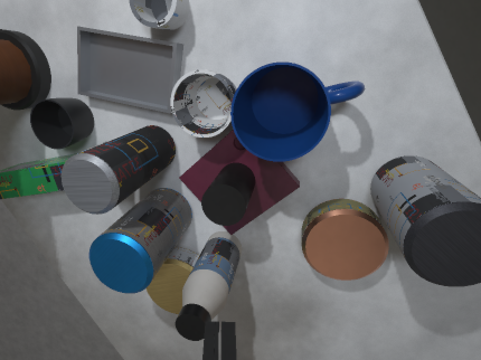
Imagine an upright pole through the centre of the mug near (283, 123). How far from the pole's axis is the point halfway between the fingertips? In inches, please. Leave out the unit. 3.0
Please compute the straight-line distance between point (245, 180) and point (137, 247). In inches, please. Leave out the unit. 4.7
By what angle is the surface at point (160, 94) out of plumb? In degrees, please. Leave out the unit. 90
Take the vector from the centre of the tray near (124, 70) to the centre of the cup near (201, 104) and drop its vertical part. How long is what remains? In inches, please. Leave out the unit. 3.9
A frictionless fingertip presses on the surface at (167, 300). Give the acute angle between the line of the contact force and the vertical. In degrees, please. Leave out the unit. 0
